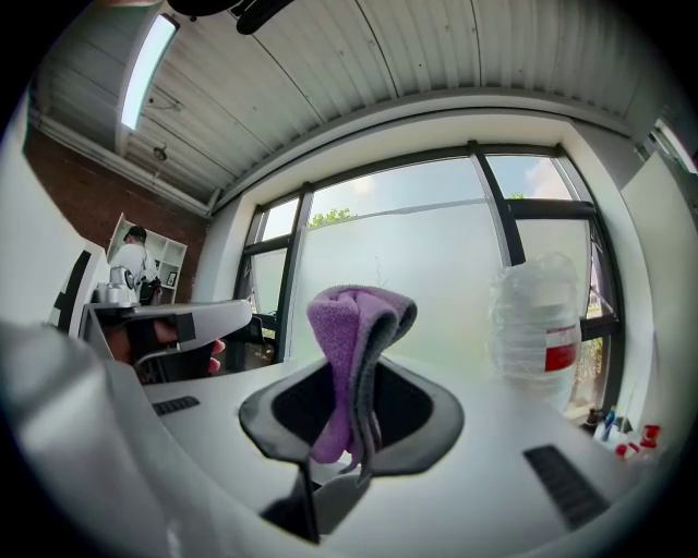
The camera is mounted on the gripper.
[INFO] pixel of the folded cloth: 347,328
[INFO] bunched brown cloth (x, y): not in the image
